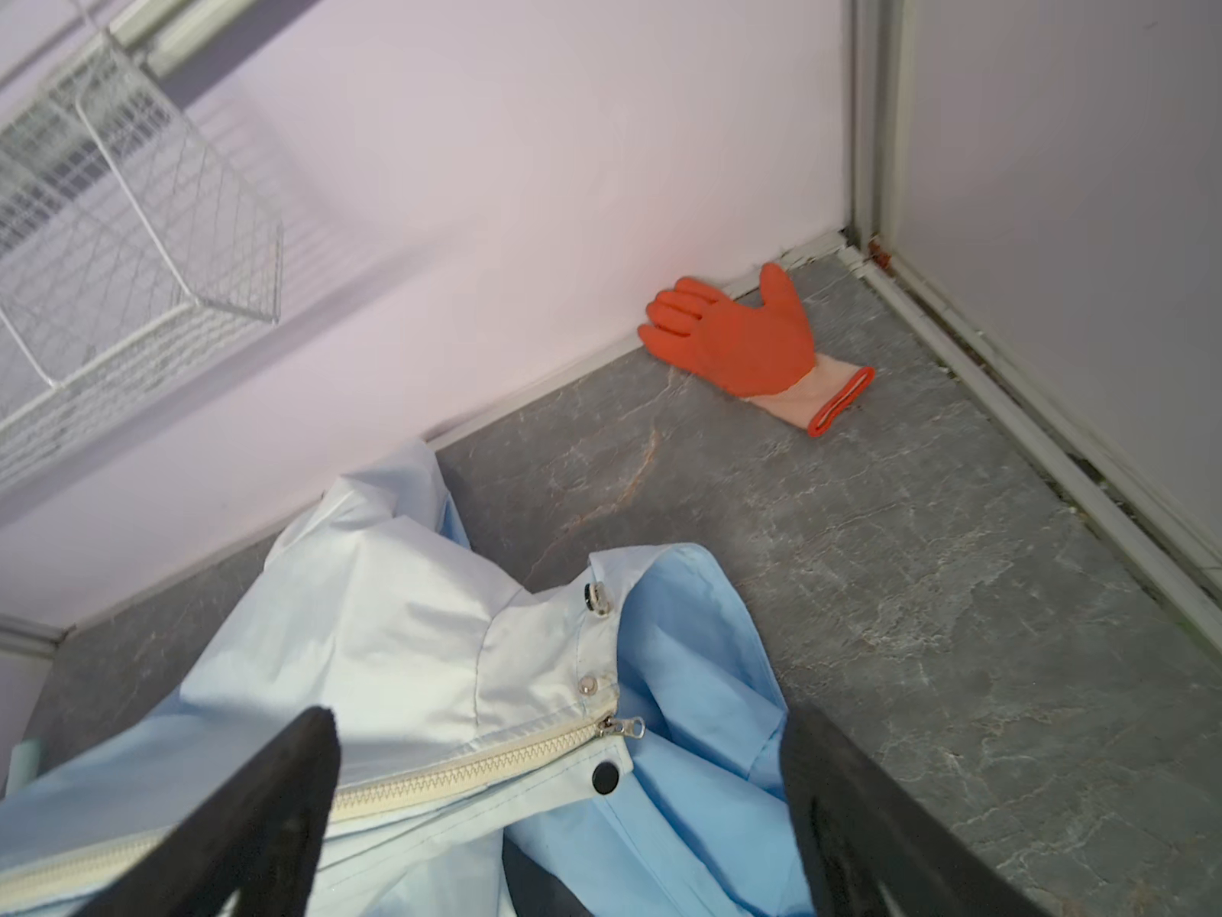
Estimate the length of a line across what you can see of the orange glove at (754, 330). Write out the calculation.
Real size ~ 20.2 cm
Opposite edges: (672, 289), (865, 386)
Size in the image = sqrt((865 - 672)**2 + (386 - 289)**2) = 216 px
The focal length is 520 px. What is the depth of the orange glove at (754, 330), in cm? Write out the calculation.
Distance = focal length * real size / size in the image = 520 * 20.2 / 216 = 48.6 cm
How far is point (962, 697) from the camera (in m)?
0.29
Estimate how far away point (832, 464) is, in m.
0.39
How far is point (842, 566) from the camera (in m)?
0.35
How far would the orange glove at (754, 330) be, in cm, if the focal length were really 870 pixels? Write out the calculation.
Distance = focal length * real size / size in the image = 870 * 20.2 / 216 = 81.4 cm
